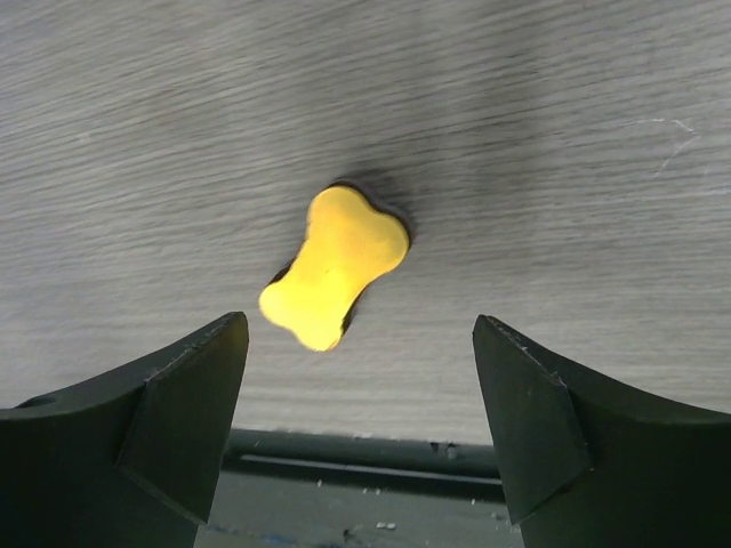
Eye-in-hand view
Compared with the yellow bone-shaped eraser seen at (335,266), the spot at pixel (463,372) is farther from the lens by 0.029 metres.
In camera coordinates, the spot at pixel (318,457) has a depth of 0.278 metres.
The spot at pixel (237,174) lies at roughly 0.187 metres from the camera.
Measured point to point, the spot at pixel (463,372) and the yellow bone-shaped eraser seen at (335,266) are 0.078 metres apart.
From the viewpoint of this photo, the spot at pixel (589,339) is 0.174 metres away.
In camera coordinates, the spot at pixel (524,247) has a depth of 0.165 metres.
